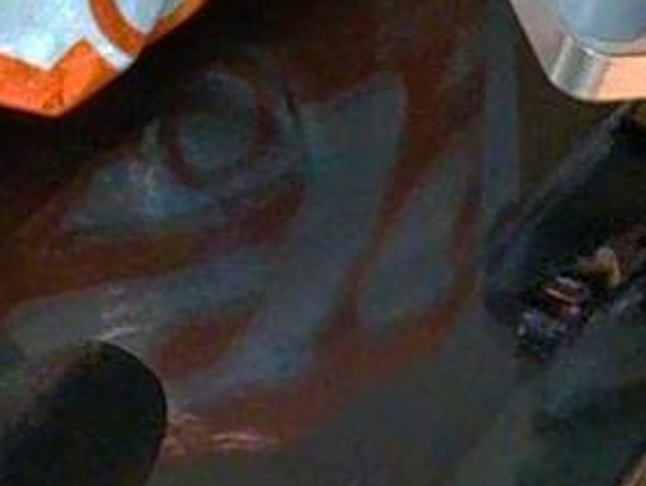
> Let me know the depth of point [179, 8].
The depth of point [179, 8] is 33.8cm.
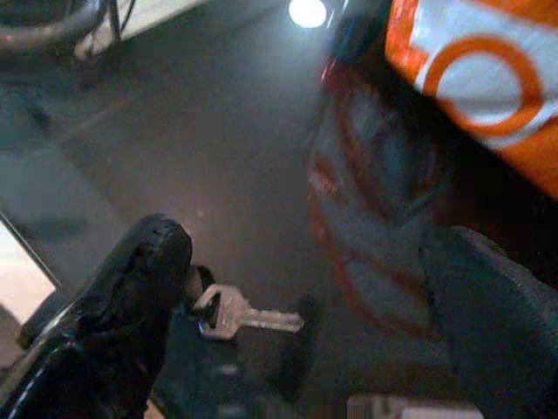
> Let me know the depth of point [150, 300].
The depth of point [150, 300] is 7.5cm.
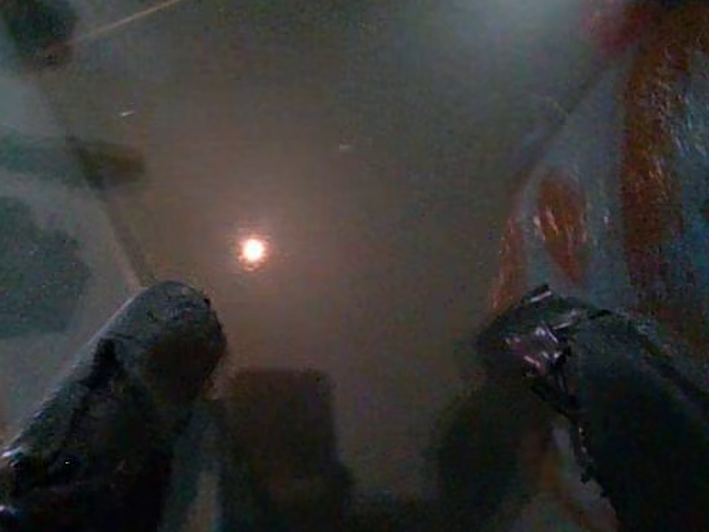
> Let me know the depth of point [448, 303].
The depth of point [448, 303] is 12.8cm.
